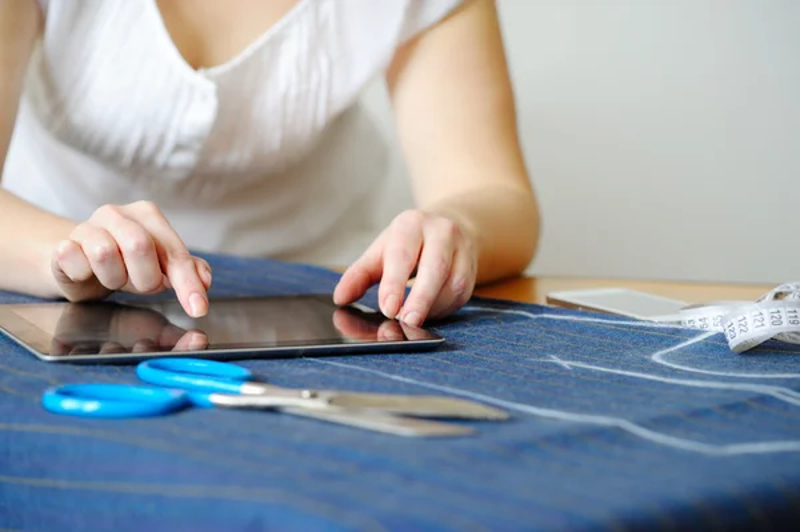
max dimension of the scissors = 0.213 m
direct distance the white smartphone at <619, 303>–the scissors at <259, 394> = 0.417 m
